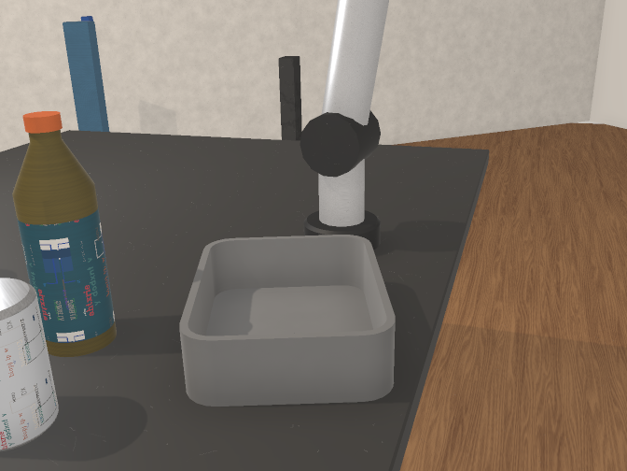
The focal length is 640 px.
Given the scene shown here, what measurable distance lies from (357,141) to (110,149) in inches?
31.88

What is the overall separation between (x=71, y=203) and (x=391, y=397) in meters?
0.312

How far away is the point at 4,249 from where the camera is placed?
2.760 feet

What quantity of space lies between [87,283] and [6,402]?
0.468ft

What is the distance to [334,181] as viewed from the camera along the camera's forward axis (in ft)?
2.537

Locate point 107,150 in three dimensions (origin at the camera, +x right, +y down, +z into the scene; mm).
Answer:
(-438, -180, 1358)

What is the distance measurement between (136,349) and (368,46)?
1.322 ft

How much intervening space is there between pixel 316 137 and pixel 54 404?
0.409 m

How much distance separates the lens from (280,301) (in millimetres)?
677

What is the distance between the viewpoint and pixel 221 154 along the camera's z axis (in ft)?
4.267

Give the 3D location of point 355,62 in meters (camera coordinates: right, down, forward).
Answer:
(0.047, -0.192, 0.715)

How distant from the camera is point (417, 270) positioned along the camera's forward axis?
0.750 m

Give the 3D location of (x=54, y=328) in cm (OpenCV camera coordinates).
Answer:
(-23.4, 8.4, 57.6)

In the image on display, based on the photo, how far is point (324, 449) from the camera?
0.463 m

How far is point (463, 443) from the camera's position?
1449mm

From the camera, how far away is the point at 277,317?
0.644 m

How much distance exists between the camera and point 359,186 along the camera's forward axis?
0.783m
